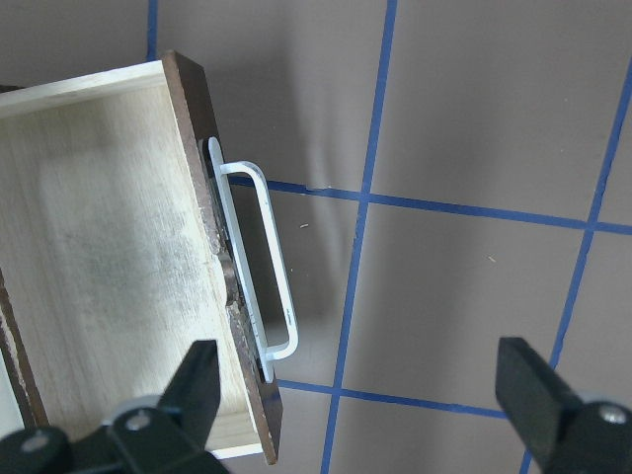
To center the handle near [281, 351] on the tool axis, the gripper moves 0.050 m to the left and 0.100 m down.
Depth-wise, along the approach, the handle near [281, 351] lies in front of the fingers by 0.201 m.
